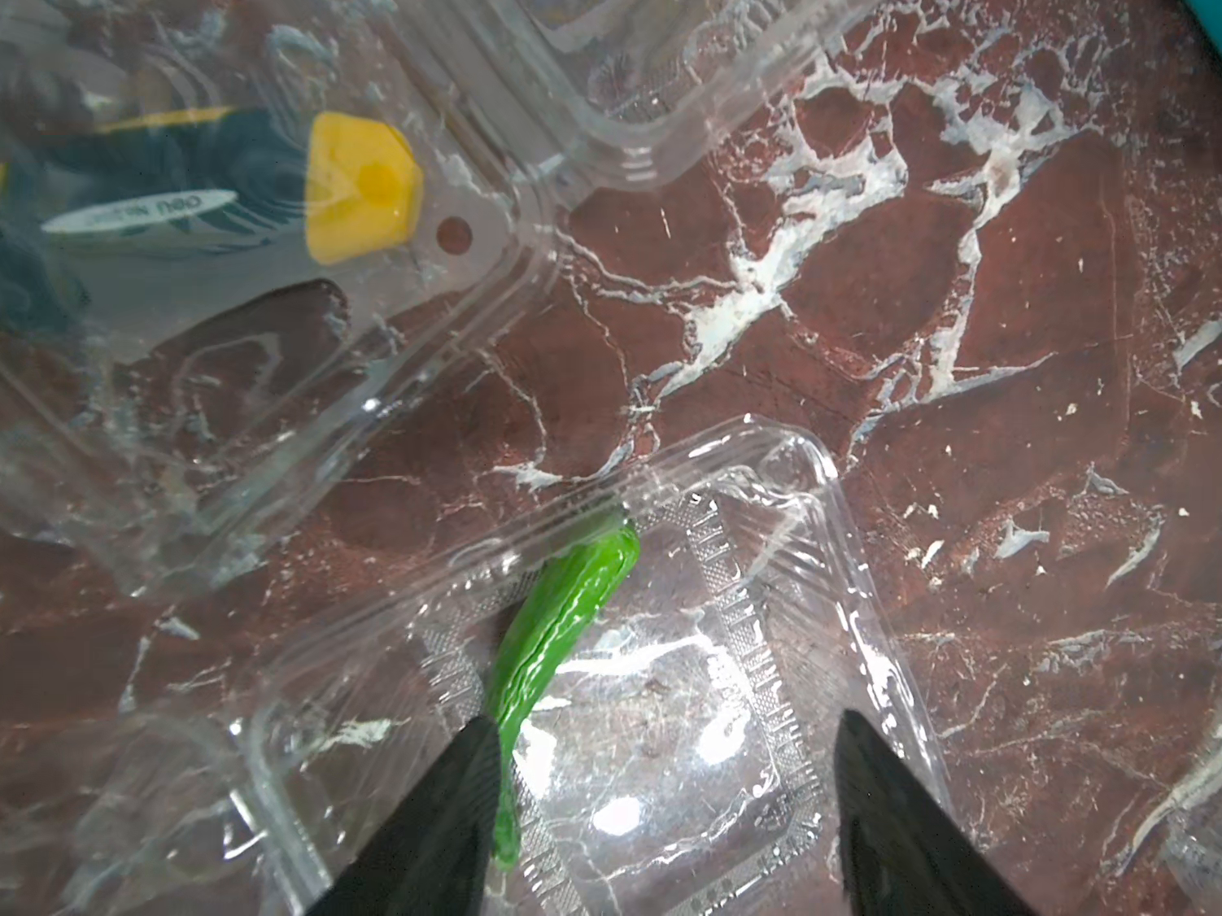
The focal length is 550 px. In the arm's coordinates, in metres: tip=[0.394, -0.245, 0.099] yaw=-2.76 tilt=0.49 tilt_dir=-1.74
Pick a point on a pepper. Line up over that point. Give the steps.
Pepper: at (576, 582)
Spot straight below the gripper: (601, 597)
Gap right in the image ~ -0.008 m
Gap up in the image ~ 0.005 m
Image right, in the arm's axes = (cos(yaw), sin(yaw)) = (cos(-2.76), sin(-2.76)) = (-0.928, -0.372)
Image up, in the arm's axes = (-sin(yaw), cos(yaw)) = (0.372, -0.928)
Move = gap right * image right + gap up * image up = -0.008 * (-0.928, -0.372) + 0.005 * (0.372, -0.928) = (0.009, -0.002) m
Goal = tip + move = (0.394, -0.245) + (0.009, -0.002) = (0.403, -0.247) m
Length of the move = sqrt(0.009**2 + (-0.002)**2) = 0.009 m
Lined up before the move (within 0.02 m)? 0.009 < 0.02, so yes
